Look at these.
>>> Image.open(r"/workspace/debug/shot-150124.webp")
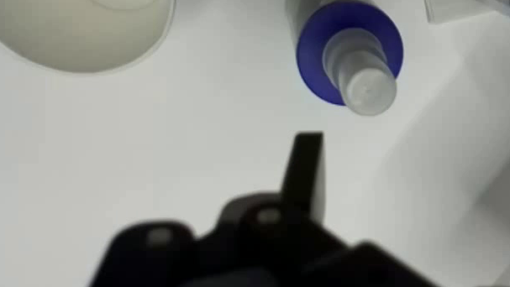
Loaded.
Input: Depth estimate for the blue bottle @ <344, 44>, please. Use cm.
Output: 26.7 centimeters.
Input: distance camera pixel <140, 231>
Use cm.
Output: 11.5 centimeters.
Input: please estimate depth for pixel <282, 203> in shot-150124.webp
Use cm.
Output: 12.2 centimeters.
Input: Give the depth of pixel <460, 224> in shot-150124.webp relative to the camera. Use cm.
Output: 48.7 centimeters.
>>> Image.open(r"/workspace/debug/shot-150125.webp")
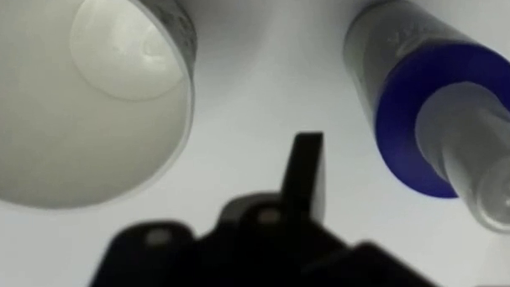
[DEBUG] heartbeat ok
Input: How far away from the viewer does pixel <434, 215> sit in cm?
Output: 35.1 centimeters.
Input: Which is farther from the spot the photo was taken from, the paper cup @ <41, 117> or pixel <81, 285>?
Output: Pixel <81, 285>.
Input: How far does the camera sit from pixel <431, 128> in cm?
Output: 17.6 centimeters.
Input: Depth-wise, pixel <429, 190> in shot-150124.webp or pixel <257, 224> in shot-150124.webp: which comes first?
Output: Pixel <257, 224> in shot-150124.webp.
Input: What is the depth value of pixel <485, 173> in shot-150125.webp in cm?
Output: 14.0 centimeters.
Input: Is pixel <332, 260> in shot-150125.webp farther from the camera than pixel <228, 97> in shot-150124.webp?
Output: No.
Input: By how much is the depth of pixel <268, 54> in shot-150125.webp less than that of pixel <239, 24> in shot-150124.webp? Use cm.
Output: 9.8 centimeters.
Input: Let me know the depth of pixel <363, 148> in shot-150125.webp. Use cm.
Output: 33.8 centimeters.
